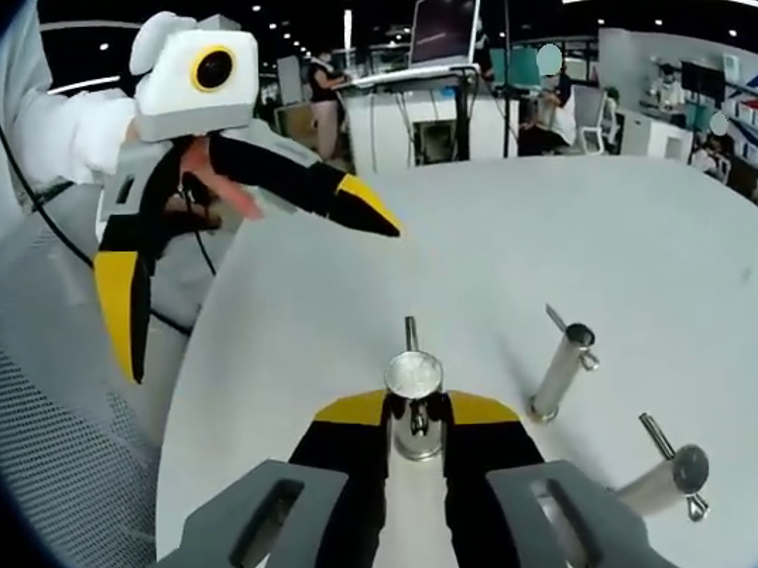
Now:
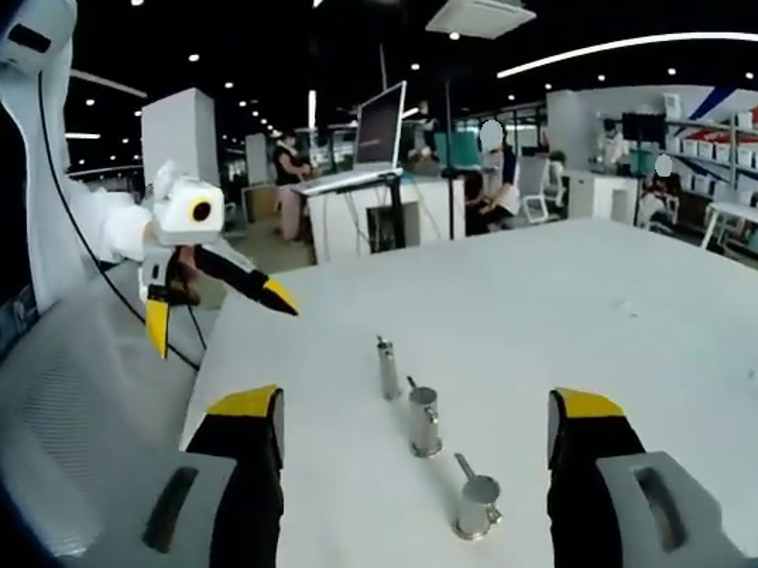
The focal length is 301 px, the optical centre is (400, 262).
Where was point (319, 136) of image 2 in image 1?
[357, 56]
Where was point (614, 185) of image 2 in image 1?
[670, 133]
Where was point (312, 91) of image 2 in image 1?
[348, 11]
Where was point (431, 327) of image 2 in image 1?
[566, 275]
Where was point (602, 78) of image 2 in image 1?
[659, 23]
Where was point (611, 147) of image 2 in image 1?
[668, 93]
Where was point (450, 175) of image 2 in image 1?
[506, 94]
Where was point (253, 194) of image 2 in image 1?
[287, 113]
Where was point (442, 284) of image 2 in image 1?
[554, 210]
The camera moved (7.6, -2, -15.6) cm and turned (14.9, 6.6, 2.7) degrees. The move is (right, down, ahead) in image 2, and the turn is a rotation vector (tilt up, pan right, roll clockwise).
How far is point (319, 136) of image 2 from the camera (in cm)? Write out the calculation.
Match in image 1: (357, 56)
Lens distortion: too large to triangulate
Estimated depth ≈ 456.2 cm
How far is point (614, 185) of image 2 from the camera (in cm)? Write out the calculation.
Match in image 1: (670, 133)
Lens distortion: too large to triangulate
Estimated depth ≈ 289.2 cm
